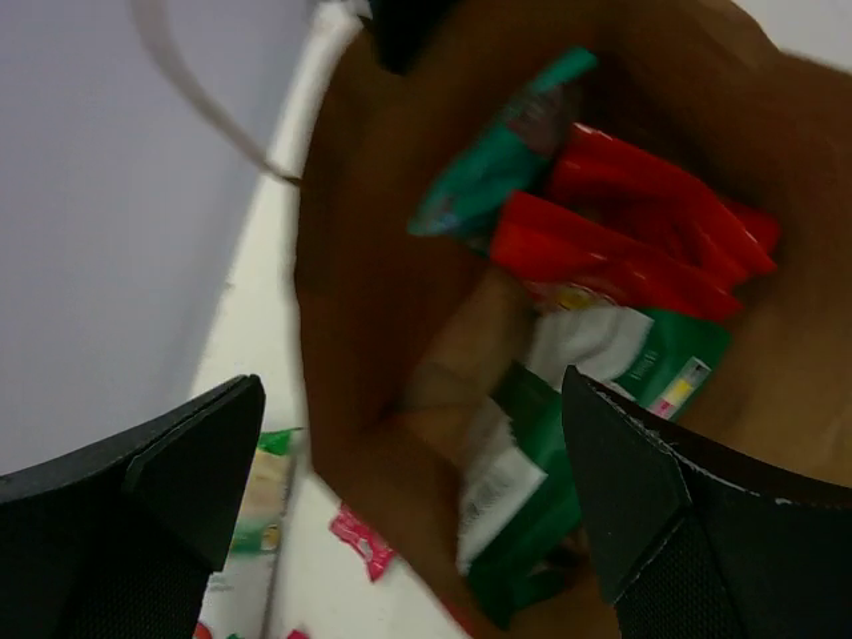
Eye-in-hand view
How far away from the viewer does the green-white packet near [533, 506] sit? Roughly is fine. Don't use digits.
Ten inches.
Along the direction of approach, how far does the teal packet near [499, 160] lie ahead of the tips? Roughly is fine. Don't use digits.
Seven inches.
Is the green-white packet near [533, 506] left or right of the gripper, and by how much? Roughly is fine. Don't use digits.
Two inches right.
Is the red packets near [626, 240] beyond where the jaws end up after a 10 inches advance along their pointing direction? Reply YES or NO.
NO.
